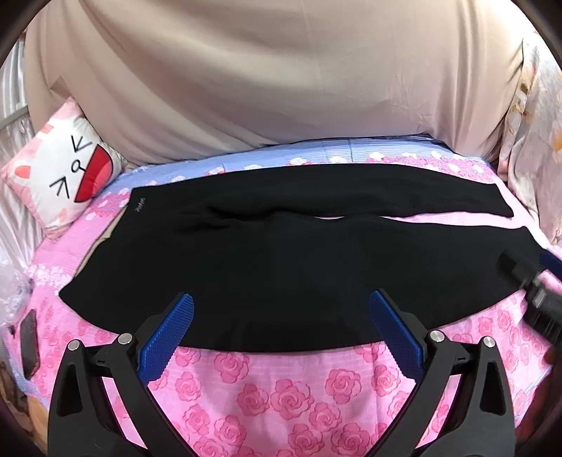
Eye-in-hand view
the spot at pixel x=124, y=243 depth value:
30.3 centimetres
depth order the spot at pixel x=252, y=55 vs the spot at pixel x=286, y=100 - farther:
The spot at pixel x=286, y=100
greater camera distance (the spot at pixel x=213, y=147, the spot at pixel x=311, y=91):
The spot at pixel x=213, y=147
